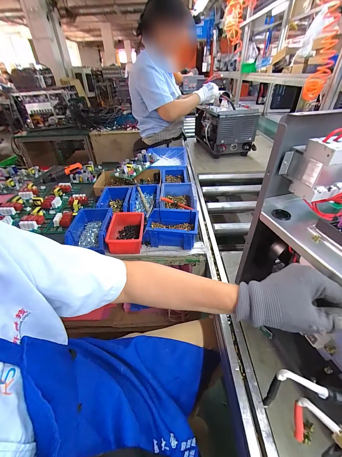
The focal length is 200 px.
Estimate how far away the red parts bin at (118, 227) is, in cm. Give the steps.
Edge pixels: (124, 212), (124, 254)
Real size ≈ 12.7 cm
Size in the image = 254 - 212 = 42 px
Distance = focal length × real size / size in the image = 200 × 12.7 / 42 = 60.5 cm
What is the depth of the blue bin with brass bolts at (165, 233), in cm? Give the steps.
Edge pixels: (144, 230), (197, 230)
Real size ≈ 15.7 cm
Size in the image = 197 - 144 = 53 px
Distance = focal length × real size / size in the image = 200 × 15.7 / 53 = 59.2 cm
